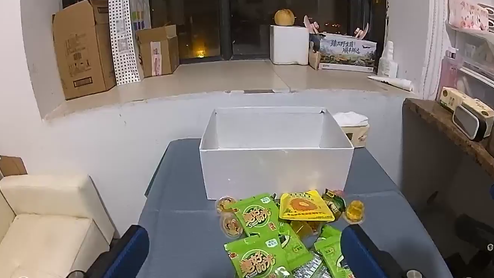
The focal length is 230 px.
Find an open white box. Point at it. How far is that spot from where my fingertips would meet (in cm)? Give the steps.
Where the fingertips would meet: at (246, 219), depth ≈ 13.1 cm
Open white box: at (275, 161), depth ≈ 41.7 cm
Ahead = object depth − fingertip depth = 41.7 − 13.1 = 28.6 cm
Right of the fingertips ≈ 5.2 cm
Down from the fingertips ≈ -2.9 cm
Distance = √(ahead² + right² + down²) = √(28.6² + 5.2² + (-2.9)²) = 29.2 cm
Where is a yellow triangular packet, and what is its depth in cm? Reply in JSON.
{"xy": [306, 205], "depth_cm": 37.7}
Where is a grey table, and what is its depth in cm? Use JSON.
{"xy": [183, 275], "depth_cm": 32.2}
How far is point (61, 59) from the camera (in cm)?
65.6
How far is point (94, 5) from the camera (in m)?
0.58
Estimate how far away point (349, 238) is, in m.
0.10
